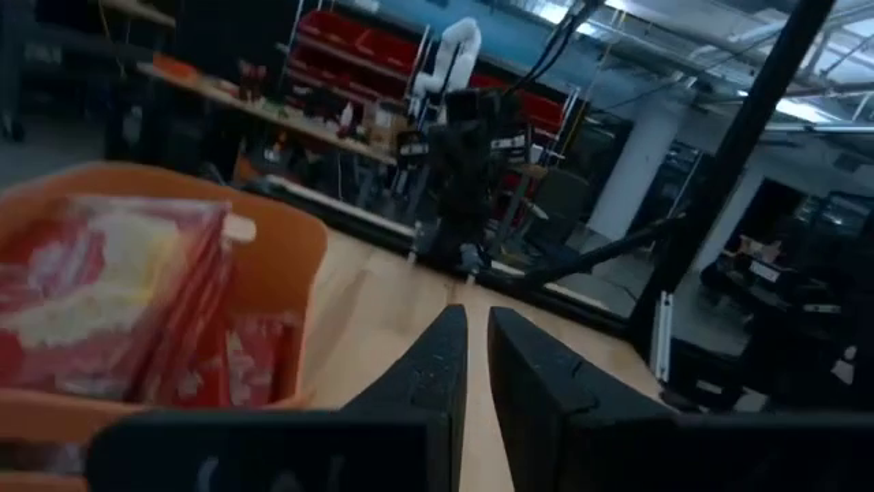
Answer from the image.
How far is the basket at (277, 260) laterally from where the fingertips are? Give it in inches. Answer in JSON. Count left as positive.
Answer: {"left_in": 6.2}
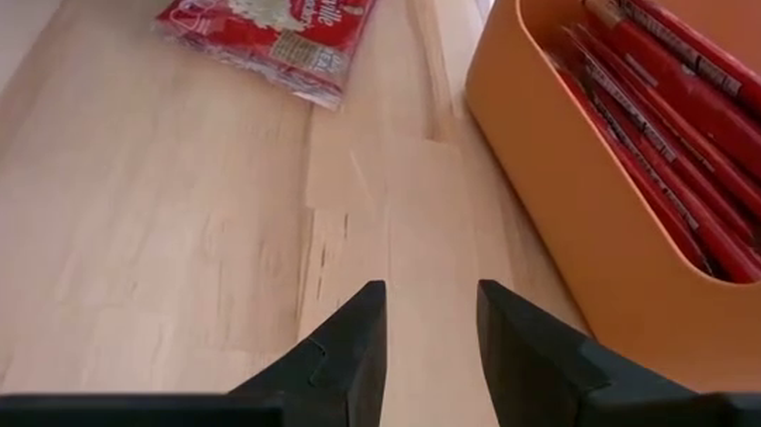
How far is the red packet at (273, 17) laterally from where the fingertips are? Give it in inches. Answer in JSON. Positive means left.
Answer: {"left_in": 3.5}
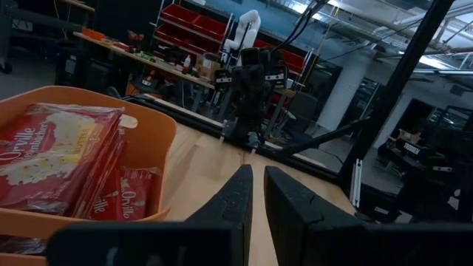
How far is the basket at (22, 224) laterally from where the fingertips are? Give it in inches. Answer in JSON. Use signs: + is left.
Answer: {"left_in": 6.0}
